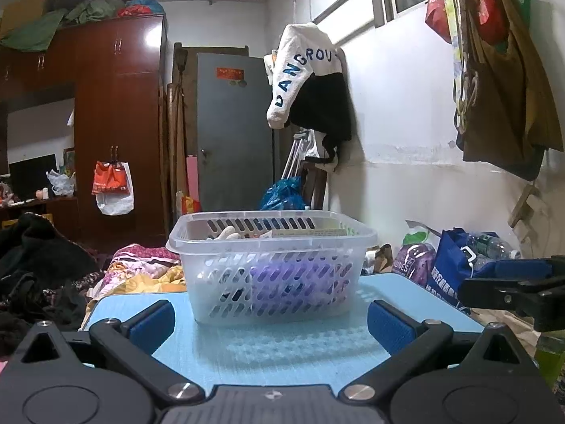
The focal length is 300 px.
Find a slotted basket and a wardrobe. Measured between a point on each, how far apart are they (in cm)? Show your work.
Slotted basket: at (270, 267), depth ~ 38.8 cm
Wardrobe: at (118, 111), depth ~ 214.3 cm
Gap across the image ~ 168.9 cm
Depth gap = 214.3 - 38.8 = 175.5 cm
Total distance = sqrt(gap across the image**2 + depth gap**2) = sqrt(168.9**2 + 175.5**2) = 243.6 cm
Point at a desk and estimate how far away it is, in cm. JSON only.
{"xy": [270, 351], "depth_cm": 35.5}
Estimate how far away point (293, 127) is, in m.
2.590
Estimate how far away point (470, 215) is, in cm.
85.8
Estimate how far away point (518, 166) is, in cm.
53.7
